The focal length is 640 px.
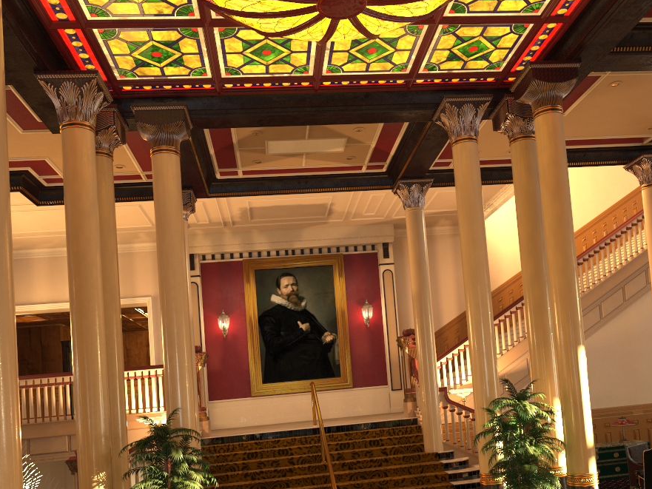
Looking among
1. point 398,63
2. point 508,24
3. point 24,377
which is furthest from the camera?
point 24,377

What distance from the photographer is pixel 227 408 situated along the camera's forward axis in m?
15.6

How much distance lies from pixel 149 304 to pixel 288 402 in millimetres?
4240

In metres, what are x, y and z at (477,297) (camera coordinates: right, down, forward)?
(2.00, 0.69, 8.37)

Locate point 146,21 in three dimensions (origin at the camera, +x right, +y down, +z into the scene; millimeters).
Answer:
(-1888, -2273, 7308)

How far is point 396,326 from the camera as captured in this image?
53.4 ft

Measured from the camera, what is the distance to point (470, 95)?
8.83 m

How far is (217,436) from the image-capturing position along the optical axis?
38.6ft

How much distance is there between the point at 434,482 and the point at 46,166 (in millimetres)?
8214

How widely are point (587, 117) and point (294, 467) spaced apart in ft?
24.6

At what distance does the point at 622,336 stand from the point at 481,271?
21.3ft

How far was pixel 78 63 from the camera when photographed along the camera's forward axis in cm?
805

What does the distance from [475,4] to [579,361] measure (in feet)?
13.7

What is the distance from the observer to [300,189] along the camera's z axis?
1233 cm

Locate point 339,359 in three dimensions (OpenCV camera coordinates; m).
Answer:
(0.37, 2.90, 16.05)

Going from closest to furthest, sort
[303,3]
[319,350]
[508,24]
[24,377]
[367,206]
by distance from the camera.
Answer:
[303,3]
[508,24]
[24,377]
[367,206]
[319,350]

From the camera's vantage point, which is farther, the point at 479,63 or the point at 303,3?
the point at 479,63

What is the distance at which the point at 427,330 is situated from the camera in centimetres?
1143

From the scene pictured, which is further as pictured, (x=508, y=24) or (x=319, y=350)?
(x=319, y=350)

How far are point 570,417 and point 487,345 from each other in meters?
1.44

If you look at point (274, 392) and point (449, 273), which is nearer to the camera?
point (274, 392)

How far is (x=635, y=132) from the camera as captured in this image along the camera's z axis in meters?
11.4

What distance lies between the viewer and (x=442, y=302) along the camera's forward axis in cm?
1687
